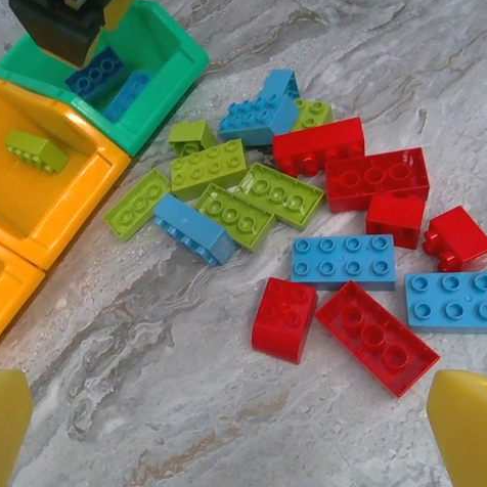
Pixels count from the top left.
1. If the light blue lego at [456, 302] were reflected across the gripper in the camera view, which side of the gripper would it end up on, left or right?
left
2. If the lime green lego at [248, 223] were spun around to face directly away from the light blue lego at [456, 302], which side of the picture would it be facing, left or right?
left
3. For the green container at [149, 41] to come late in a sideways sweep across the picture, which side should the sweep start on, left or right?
right
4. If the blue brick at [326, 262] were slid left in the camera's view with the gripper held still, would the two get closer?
yes
